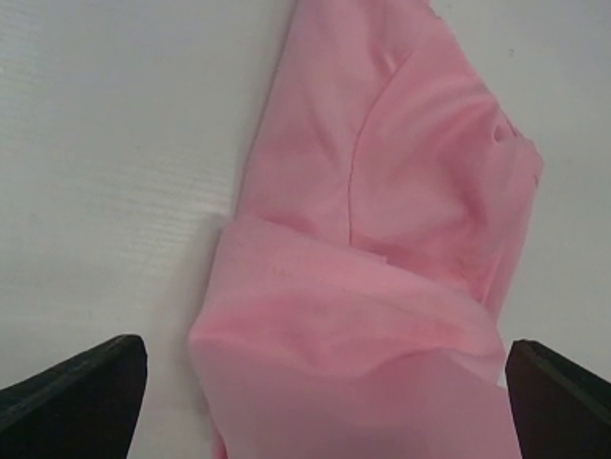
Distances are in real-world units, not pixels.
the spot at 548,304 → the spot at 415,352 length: 18.0cm
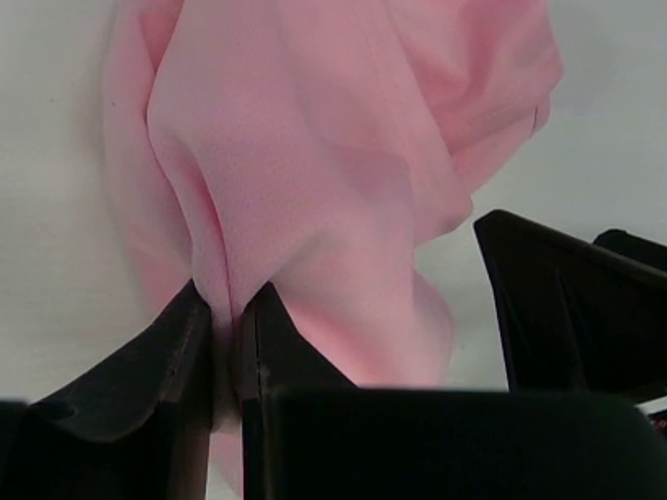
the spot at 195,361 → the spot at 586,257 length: 15.5cm
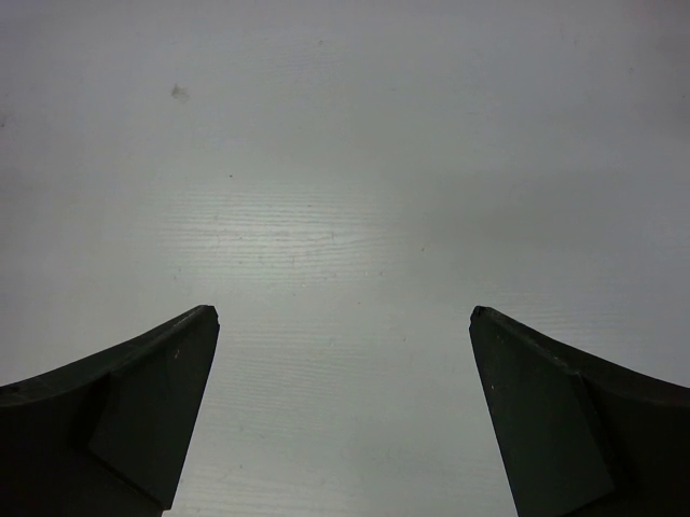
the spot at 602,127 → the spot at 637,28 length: 8.9cm
